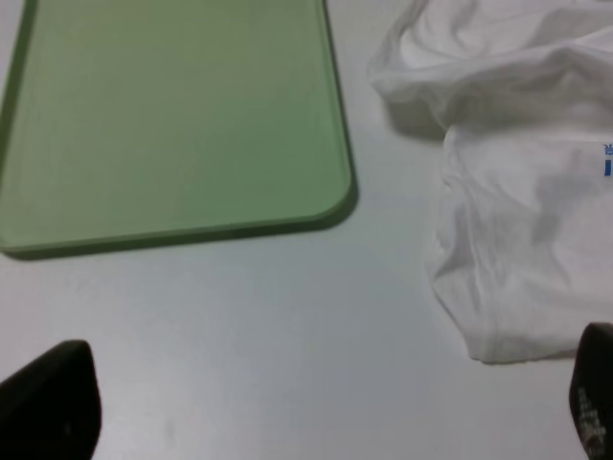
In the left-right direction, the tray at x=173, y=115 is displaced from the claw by 10.9 centimetres to the left.
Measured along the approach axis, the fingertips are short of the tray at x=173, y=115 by 35.3 centimetres.
